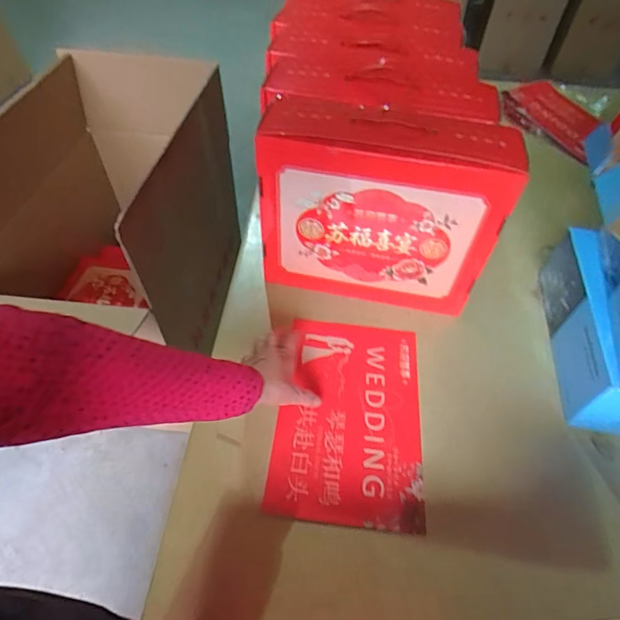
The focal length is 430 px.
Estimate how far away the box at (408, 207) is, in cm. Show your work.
Opposite edges: (258, 179), (528, 179)
Real span ≈ 40.4 cm
Span in the image = 528 - 258 = 270 px
Distance from the camera = focal length * real span / span in the image = 430 * 40.4 / 270 = 64.3 cm
